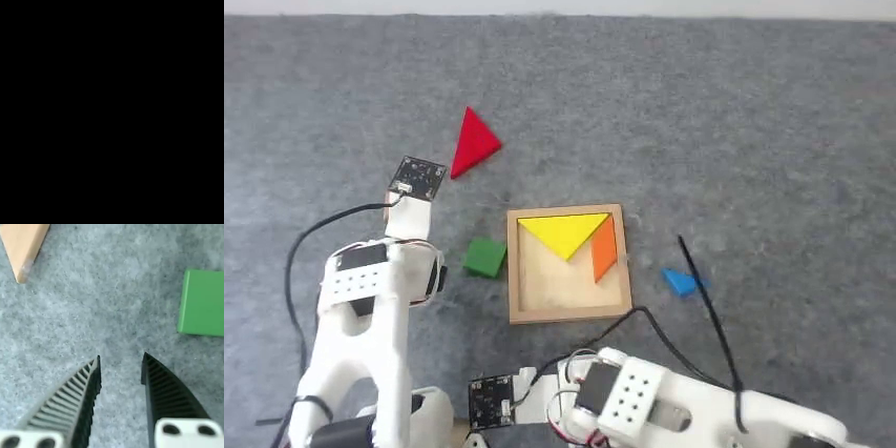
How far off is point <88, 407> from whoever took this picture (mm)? 95 millimetres
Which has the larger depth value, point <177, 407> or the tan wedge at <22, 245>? the tan wedge at <22, 245>
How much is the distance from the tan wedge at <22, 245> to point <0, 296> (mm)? 39 millimetres
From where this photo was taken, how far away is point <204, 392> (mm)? 132 millimetres
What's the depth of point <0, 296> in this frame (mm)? 147 millimetres
